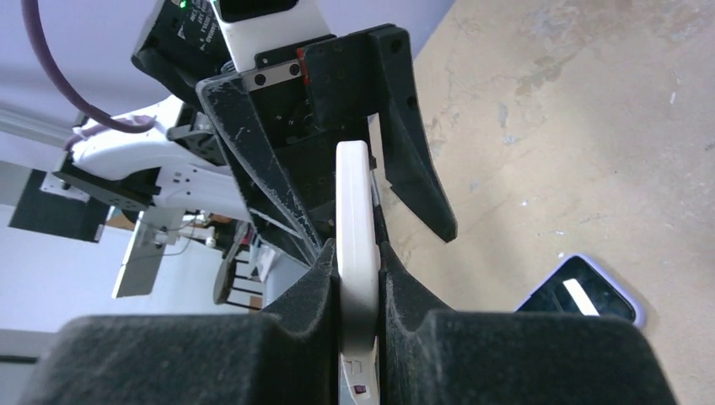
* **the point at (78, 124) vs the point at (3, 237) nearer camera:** The point at (78, 124).
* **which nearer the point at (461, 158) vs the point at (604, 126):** The point at (604, 126).
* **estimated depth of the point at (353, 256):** 10.7 centimetres.
